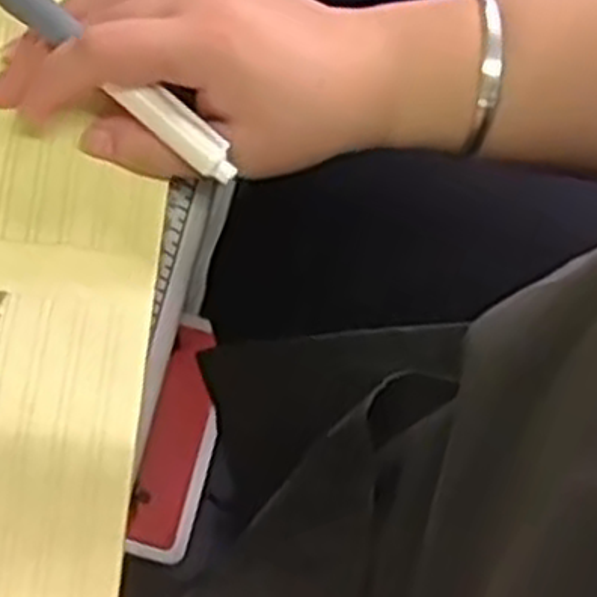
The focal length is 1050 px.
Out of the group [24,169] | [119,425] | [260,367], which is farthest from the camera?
[260,367]

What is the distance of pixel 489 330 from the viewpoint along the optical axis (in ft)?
1.124

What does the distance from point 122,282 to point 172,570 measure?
688 mm

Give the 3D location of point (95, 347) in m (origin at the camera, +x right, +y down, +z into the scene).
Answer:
(-0.071, 0.017, 0.367)

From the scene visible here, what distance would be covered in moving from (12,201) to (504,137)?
0.190 m

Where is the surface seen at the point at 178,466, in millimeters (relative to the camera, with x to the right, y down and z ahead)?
(-117, 164, 1026)

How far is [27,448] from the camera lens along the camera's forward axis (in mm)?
350

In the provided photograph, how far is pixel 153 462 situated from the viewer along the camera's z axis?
102.1 centimetres

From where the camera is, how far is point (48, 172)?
0.396 metres

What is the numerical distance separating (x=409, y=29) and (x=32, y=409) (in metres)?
0.194

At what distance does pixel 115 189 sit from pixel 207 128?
4.6 cm

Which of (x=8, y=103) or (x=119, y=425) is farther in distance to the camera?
(x=8, y=103)

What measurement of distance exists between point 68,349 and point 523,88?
19.5 centimetres

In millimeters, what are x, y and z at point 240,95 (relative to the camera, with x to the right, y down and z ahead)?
(-21, -72, 375)

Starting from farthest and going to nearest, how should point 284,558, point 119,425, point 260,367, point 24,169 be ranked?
point 260,367 > point 284,558 > point 24,169 > point 119,425

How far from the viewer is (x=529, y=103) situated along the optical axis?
0.408 metres

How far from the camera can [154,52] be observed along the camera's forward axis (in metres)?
0.362

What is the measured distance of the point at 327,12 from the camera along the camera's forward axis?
0.406m

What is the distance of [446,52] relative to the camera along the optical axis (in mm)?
397

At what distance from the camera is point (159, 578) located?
1008 mm

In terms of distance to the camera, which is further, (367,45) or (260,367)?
(260,367)

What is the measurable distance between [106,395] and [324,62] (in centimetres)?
14.3
